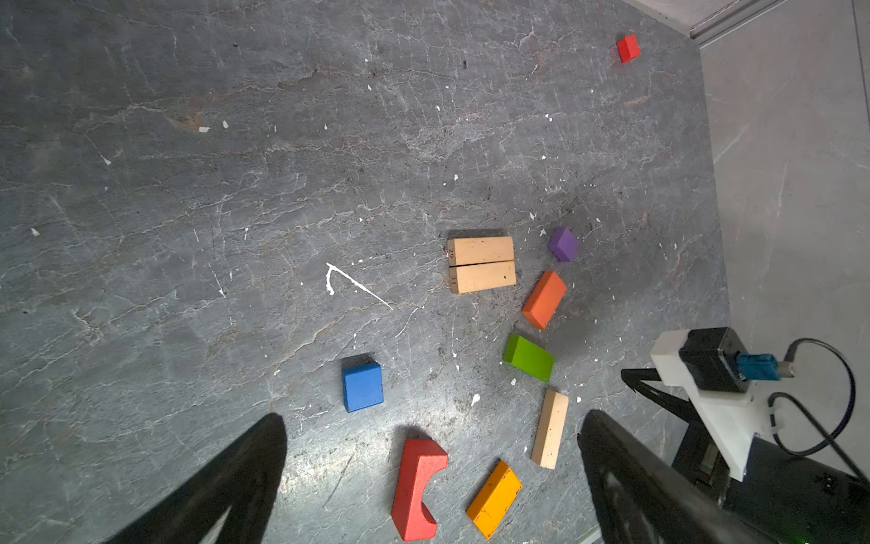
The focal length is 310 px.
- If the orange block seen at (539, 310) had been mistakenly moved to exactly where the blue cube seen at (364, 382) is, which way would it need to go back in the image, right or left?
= right
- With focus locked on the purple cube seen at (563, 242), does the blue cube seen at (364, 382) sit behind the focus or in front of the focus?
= in front of the focus
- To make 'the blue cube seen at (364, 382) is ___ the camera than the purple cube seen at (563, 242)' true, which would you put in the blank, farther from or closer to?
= closer to
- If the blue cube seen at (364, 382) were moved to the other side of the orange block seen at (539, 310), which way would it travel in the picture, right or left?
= right
